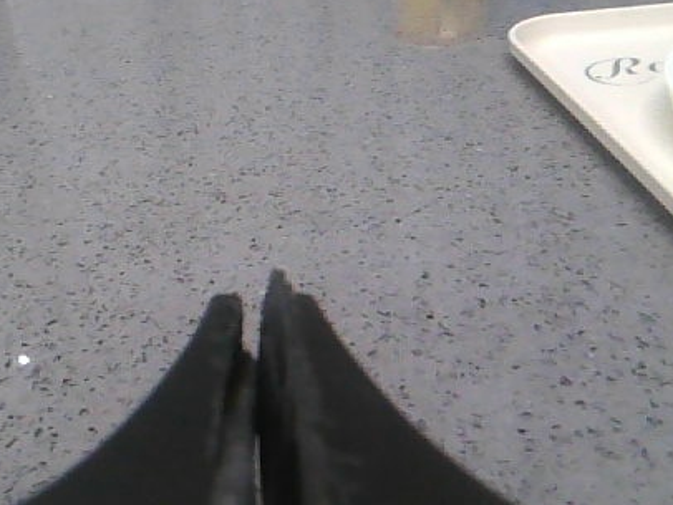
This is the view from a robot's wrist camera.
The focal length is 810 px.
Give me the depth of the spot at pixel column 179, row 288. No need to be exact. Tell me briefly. 0.25 m, roughly.
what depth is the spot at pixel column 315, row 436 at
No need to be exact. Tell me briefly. 0.08 m.
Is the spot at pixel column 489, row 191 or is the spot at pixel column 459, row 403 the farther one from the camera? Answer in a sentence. My answer is the spot at pixel column 489, row 191.
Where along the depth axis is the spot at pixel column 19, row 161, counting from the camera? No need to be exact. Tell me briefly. Roughly 0.33 m from the viewpoint.
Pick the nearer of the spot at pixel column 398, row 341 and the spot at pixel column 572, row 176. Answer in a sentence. The spot at pixel column 398, row 341 is closer.
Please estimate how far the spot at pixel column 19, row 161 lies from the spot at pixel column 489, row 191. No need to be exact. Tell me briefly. 0.19 m or so.
